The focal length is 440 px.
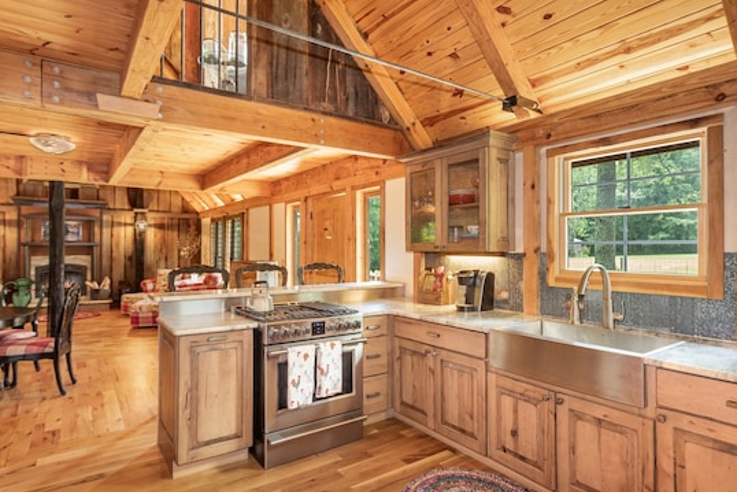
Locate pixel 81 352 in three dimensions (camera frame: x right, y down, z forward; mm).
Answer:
(-3706, 1380, 5671)

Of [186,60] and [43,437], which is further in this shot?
[186,60]

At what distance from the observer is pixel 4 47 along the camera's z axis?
2.54 metres

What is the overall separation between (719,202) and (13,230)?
11271 millimetres

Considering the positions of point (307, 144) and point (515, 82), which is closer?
point (515, 82)

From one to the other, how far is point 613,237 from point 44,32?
370 centimetres

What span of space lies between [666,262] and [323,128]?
8.86 ft

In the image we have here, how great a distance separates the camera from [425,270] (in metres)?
3.98

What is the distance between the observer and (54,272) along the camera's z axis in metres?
5.89

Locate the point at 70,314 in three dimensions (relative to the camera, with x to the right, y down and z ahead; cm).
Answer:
(-284, 65, 419)

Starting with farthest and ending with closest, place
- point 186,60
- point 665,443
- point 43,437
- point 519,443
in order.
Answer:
point 186,60 > point 43,437 > point 519,443 > point 665,443

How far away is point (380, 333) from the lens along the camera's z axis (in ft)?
11.2

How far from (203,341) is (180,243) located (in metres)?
8.89

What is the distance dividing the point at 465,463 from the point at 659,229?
76.0 inches

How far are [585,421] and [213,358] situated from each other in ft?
6.99

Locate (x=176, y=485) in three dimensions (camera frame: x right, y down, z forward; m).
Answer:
(-1.12, 1.39, 2.55)

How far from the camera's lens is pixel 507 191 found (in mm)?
3382

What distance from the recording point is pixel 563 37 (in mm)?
2684

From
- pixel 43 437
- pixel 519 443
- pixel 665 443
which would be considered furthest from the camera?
pixel 43 437

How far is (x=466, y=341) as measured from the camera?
2887 mm

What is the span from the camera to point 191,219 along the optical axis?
35.7 feet

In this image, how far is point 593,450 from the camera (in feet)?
7.26

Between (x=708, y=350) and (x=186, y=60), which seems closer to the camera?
(x=708, y=350)
